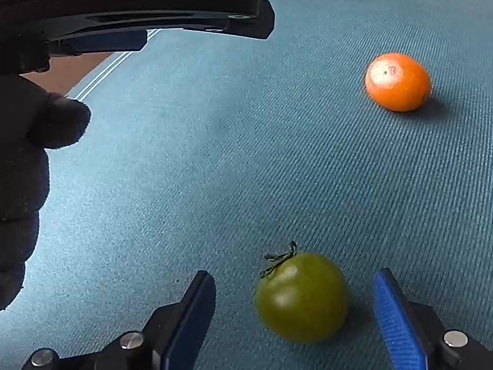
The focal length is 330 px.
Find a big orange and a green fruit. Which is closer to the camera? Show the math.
Big orange: pixel (397, 82), depth ≈ 17.6 cm
Green fruit: pixel (301, 295), depth ≈ 10.7 cm
Compare the depths: 10.7 < 17.6
Closer: green fruit
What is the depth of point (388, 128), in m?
0.189
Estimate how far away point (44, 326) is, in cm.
14.7
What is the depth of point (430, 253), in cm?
13.6
